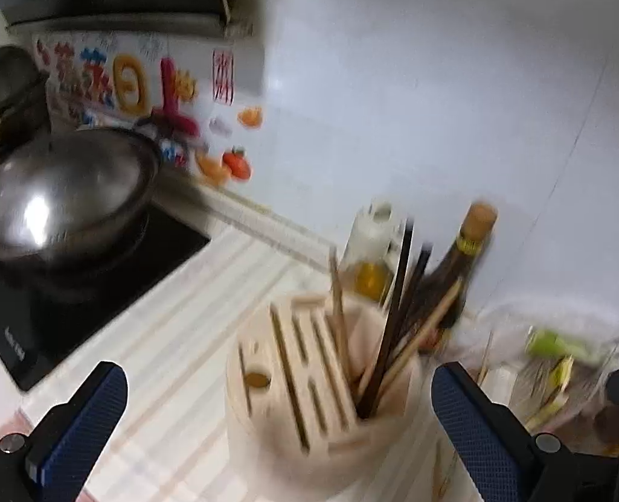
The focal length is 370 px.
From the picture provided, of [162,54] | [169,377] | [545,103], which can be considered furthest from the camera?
[162,54]

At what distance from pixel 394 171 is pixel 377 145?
39 millimetres

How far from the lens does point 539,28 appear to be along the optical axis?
0.260m

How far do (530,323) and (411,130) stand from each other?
0.290 m

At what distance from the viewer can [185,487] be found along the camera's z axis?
0.333 metres

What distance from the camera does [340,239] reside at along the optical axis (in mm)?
570

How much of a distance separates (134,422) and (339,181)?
0.415 metres

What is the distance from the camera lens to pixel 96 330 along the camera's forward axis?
45.6cm

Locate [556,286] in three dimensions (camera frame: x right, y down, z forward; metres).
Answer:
(0.325, 0.045, 0.405)

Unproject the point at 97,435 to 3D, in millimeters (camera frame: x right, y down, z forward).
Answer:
(-55, 50, 78)

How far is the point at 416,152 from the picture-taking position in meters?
0.421

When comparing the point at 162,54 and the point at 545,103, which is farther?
the point at 162,54

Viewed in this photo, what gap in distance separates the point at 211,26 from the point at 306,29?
0.115 m

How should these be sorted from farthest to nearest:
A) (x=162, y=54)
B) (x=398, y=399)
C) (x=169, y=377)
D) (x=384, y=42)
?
1. (x=162, y=54)
2. (x=169, y=377)
3. (x=384, y=42)
4. (x=398, y=399)

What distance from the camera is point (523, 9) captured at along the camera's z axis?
10.16 inches

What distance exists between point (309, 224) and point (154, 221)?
0.287 m

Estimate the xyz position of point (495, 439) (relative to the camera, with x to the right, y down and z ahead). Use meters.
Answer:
(0.045, 0.044, 0.071)

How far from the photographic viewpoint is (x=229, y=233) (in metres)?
0.641

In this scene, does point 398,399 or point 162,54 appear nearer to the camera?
point 398,399

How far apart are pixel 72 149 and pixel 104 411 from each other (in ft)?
1.659

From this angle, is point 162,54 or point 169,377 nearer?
point 169,377

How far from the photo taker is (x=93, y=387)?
0.082 meters

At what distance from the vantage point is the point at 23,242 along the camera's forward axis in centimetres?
38.1
